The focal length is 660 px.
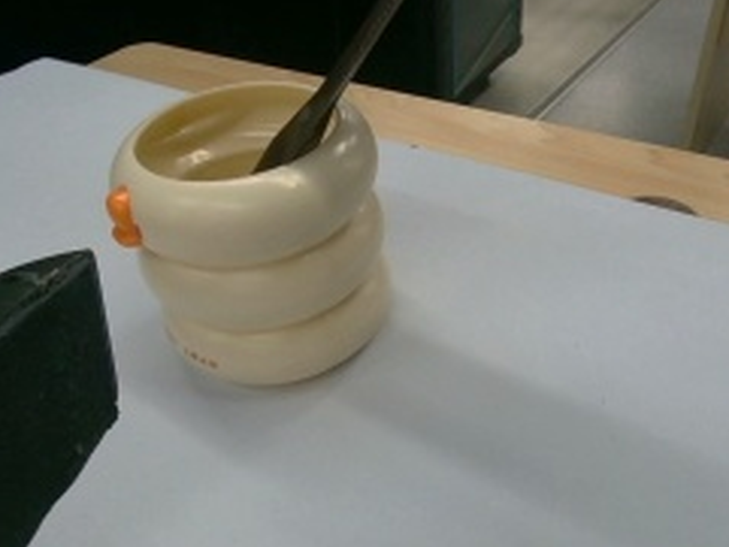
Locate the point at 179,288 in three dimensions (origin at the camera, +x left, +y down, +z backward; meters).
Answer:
(0.070, 0.006, -0.252)

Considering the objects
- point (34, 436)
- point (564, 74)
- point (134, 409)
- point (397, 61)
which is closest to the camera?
point (34, 436)

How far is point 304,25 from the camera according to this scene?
1449 millimetres

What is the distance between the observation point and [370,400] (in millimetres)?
271

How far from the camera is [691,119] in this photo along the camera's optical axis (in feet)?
4.903

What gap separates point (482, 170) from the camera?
39.6 centimetres

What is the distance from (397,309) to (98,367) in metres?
0.231

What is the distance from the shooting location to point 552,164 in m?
0.432

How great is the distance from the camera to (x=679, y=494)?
0.732 feet

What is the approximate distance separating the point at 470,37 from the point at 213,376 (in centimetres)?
176.1

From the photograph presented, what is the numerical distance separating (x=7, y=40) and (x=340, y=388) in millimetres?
1224

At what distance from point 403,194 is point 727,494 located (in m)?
0.229

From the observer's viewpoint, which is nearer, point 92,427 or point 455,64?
point 92,427

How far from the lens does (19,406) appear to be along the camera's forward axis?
0.232 ft

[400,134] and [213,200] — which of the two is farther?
[400,134]

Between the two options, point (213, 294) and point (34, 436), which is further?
point (213, 294)

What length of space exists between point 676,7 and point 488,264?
8.554 ft

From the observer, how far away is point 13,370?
70 mm

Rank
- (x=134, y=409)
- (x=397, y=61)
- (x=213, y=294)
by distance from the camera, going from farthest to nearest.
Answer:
(x=397, y=61) → (x=134, y=409) → (x=213, y=294)

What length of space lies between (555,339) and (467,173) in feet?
0.470

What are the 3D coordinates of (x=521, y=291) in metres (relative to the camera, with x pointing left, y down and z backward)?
(-0.075, 0.009, -0.312)

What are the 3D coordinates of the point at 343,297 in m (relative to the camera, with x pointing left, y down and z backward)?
(0.008, 0.010, -0.264)

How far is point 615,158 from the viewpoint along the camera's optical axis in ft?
1.417
